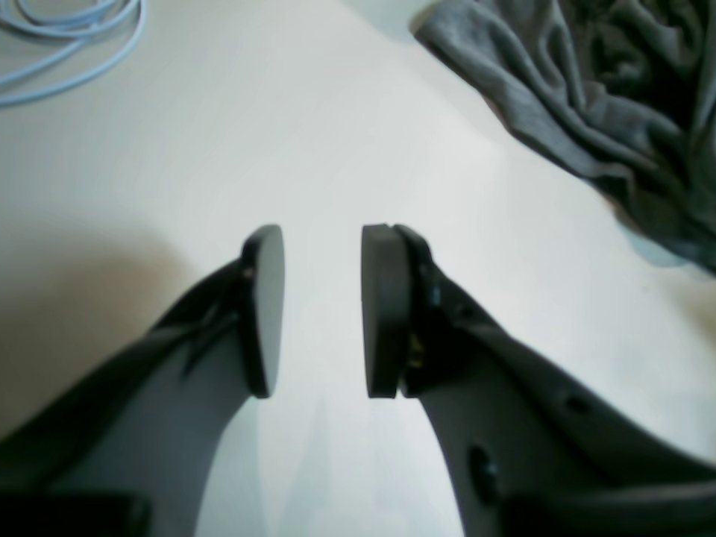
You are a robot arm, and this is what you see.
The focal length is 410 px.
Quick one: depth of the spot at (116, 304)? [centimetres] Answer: 20.0 centimetres
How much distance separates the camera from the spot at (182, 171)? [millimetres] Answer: 227 millimetres
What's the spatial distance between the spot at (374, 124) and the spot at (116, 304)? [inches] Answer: 7.1 inches
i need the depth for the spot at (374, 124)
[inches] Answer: 10.1 inches
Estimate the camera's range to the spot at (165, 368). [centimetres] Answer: 6.7 centimetres
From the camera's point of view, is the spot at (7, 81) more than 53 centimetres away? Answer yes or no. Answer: no
